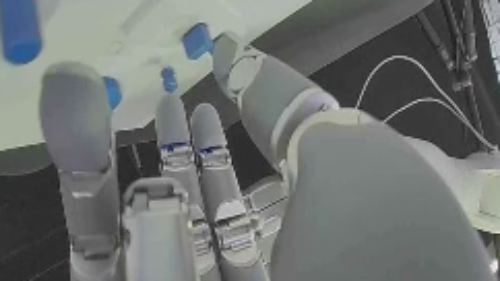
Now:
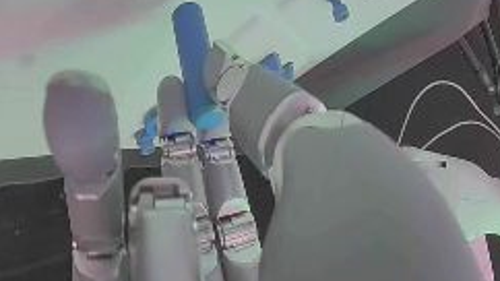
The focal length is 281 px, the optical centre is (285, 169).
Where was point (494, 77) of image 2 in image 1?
[453, 53]
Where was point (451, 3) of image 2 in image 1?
out of view
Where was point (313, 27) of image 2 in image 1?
out of view
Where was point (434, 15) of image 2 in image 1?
out of view
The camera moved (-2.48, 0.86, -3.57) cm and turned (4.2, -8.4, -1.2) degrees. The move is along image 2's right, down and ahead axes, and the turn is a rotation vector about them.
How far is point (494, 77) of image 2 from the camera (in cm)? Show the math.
Match in image 1: (453, 53)
Lens distortion: too large to triangulate
Depth ≈ 62.6 cm
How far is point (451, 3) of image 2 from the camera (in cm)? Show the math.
Match in image 1: out of view, so can't triangulate
Depth ≈ 36.8 cm
